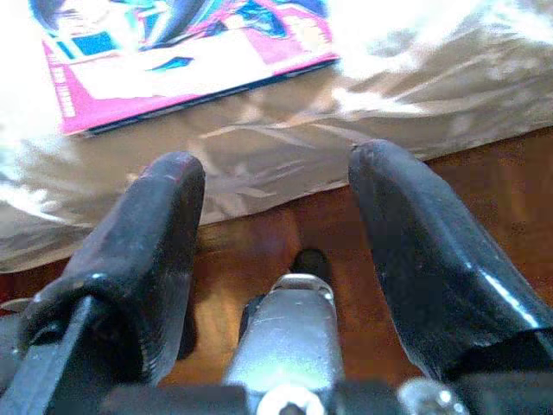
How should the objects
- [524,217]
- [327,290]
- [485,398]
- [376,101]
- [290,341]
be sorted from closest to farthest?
[485,398]
[290,341]
[327,290]
[376,101]
[524,217]

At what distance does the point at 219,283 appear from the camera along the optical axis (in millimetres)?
694

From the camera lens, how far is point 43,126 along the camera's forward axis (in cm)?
28.2

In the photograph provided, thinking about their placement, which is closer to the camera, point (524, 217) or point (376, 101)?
point (376, 101)

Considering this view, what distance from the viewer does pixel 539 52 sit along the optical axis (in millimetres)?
288

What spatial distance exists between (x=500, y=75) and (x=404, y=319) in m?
0.324

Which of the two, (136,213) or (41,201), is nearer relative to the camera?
(136,213)

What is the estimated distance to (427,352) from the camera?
0.066 m

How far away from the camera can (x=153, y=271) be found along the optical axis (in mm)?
58

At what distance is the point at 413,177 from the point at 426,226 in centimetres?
1.2

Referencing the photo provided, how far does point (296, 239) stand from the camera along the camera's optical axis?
2.228 feet

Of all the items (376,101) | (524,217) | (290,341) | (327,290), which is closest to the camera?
(290,341)

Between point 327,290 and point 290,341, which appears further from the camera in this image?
point 327,290

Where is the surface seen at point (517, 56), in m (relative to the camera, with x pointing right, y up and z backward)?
(0.206, 0.125, -0.287)

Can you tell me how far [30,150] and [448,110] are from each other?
38.3cm

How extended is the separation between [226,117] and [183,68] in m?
0.049

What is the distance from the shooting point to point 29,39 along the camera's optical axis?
0.898 feet

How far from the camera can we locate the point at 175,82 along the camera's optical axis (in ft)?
0.874

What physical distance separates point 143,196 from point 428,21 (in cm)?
27.8

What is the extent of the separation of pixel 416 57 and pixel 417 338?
0.267 meters

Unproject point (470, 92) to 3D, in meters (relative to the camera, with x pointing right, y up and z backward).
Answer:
(0.184, 0.105, -0.317)

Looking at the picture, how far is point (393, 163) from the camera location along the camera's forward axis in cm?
7.7

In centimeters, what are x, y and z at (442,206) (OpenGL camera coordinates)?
(3.1, 0.0, -6.3)
